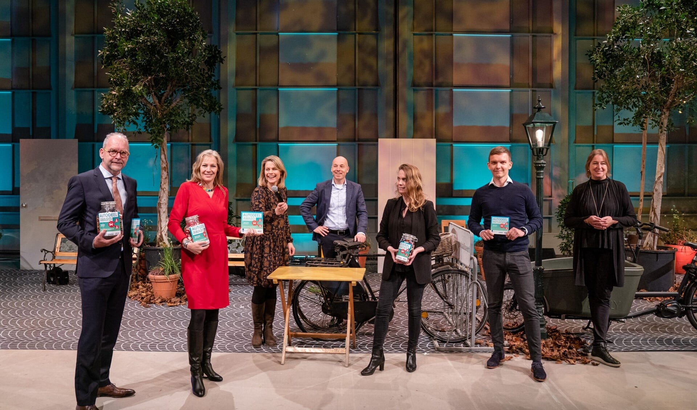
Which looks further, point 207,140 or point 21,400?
point 207,140

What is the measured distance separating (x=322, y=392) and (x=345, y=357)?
714mm

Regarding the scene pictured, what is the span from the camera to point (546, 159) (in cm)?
880

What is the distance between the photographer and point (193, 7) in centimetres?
716

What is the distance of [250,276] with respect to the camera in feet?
14.1

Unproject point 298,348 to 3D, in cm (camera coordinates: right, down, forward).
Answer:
(-40, 116, 413)

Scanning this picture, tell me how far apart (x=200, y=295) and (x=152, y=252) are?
4200 millimetres

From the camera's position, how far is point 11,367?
3852 mm

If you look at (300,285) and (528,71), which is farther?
(528,71)

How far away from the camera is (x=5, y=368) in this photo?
3.82m

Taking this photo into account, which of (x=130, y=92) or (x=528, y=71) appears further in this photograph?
(x=528, y=71)

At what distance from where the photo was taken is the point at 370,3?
8820mm

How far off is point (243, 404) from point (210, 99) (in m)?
4.98

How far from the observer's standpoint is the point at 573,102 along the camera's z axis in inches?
354

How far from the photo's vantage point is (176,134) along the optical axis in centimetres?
893

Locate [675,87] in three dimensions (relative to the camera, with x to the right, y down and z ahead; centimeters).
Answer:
(427, -154, 664)

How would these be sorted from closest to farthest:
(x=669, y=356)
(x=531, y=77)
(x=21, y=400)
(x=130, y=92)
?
(x=21, y=400)
(x=669, y=356)
(x=130, y=92)
(x=531, y=77)

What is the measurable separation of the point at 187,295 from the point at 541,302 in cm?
296

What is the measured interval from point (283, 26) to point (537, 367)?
719 cm

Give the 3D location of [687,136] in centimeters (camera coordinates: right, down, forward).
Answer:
(595, -120, 893)

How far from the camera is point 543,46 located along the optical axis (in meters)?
8.82

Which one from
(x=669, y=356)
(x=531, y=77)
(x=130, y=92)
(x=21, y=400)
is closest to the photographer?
(x=21, y=400)

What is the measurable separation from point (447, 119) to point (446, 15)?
1798 mm
